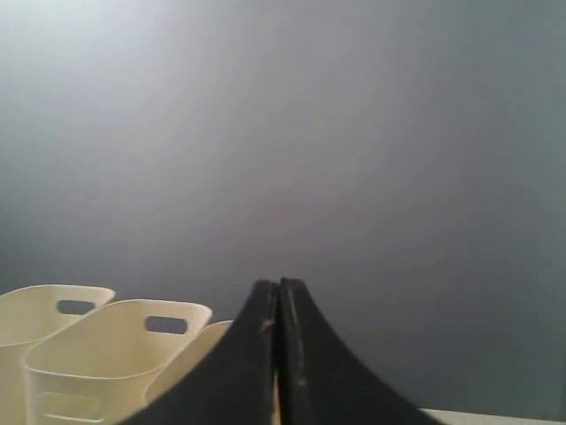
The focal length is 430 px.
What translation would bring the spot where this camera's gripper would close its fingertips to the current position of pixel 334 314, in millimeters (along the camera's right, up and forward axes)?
(114, -229, 821)

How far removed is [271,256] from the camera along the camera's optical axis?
0.961 metres

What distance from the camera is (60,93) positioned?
1.012 m

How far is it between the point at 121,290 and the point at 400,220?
68.2 cm

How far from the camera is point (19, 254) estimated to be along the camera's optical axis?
3.685 feet

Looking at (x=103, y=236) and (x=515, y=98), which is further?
(x=103, y=236)

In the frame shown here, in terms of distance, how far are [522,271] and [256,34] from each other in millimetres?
713

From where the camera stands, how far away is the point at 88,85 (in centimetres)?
99.7

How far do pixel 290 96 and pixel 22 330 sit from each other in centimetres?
64.7

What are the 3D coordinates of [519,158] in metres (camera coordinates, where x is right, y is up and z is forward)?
(0.454, 0.068, 0.840)

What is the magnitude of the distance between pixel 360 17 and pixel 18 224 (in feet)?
3.109

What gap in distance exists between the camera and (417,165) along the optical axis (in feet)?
2.873

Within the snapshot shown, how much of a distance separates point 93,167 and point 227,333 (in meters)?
1.037

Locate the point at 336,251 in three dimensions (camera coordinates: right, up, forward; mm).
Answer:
(116, -122, 925)

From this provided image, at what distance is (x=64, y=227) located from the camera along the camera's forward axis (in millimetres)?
1080

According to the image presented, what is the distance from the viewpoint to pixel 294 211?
0.936 meters

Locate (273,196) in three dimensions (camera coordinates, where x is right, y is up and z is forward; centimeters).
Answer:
(-1.8, -0.5, 94.3)

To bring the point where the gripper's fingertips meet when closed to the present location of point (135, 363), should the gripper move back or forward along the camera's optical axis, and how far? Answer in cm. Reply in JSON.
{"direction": "forward", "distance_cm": 59.1}

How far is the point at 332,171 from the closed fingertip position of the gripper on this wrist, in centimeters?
79.9

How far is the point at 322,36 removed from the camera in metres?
0.884

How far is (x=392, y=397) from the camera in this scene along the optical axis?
0.067 m

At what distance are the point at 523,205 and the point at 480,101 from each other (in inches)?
8.56

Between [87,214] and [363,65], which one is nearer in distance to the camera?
[363,65]

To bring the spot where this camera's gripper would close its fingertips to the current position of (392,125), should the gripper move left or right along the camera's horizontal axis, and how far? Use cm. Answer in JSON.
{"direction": "right", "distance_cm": 22.2}

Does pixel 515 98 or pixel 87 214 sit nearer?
pixel 515 98
